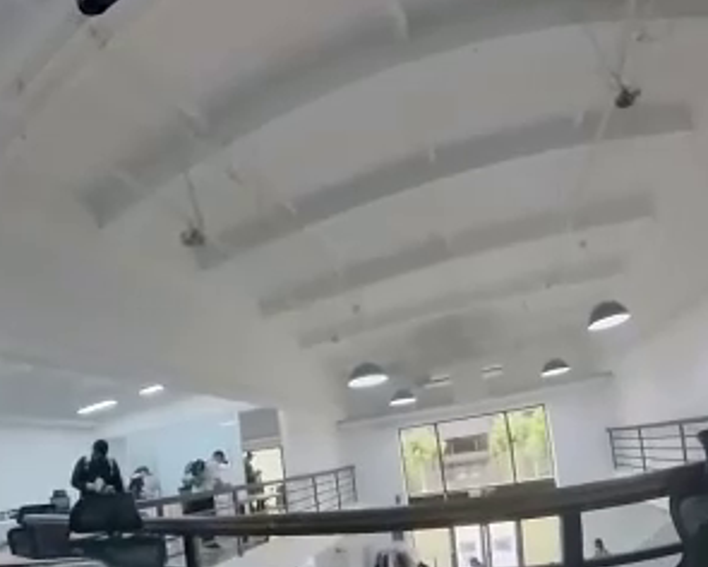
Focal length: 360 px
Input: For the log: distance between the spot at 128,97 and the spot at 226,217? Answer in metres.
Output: 1.609 m
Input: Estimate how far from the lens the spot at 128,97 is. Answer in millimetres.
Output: 2181 mm
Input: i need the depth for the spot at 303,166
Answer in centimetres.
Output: 336.9 cm
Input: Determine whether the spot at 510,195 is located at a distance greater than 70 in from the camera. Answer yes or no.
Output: yes
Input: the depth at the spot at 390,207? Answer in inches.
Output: 161.4 in
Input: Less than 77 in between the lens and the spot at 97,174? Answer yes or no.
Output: no
